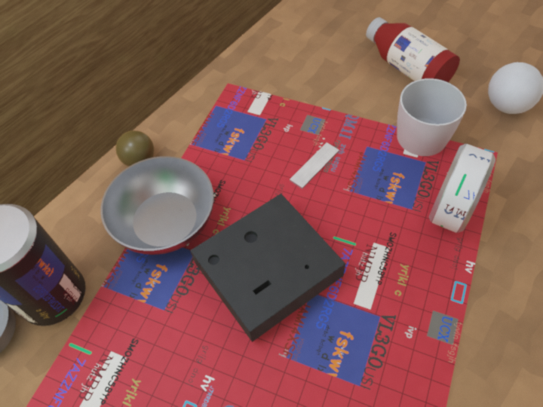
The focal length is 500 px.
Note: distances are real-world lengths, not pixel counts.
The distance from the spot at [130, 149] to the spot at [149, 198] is 5.8 cm.
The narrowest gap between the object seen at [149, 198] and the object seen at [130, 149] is 1.5 cm.
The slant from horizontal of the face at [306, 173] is 0°.
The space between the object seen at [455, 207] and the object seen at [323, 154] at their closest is 12.3 cm.
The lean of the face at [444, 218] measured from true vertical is 2°.
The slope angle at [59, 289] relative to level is 90°.
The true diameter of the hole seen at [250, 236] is 1.3 cm.
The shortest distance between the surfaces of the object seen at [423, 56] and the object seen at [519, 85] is 4.3 cm.
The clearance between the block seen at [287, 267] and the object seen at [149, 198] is 0.8 cm.
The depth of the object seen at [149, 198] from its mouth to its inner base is 3.5 cm.
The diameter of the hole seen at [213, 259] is 1.1 cm.
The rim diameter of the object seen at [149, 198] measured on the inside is 11.2 cm.
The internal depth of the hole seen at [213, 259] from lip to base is 0.5 cm.
